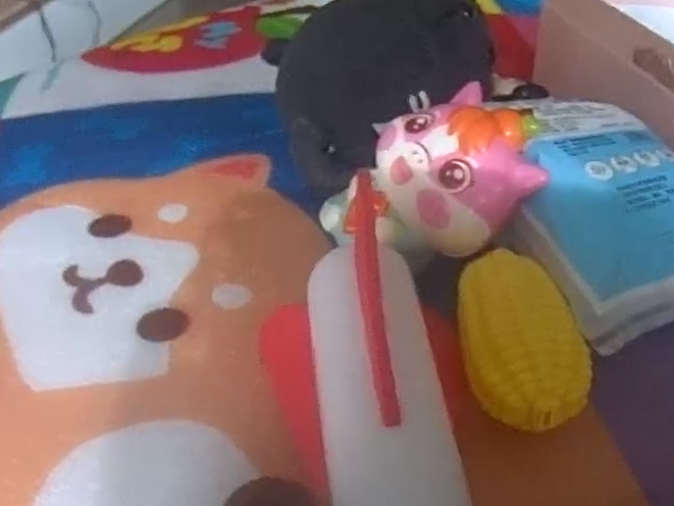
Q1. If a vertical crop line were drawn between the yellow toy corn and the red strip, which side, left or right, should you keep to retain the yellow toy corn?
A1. right

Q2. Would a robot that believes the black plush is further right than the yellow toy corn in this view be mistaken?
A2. yes

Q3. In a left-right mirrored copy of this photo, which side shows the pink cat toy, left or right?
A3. left

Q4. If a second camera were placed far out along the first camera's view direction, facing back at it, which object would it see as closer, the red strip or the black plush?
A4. the black plush

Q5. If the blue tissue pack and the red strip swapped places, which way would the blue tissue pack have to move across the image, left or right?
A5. left

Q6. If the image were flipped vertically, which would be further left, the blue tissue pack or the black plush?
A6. the black plush

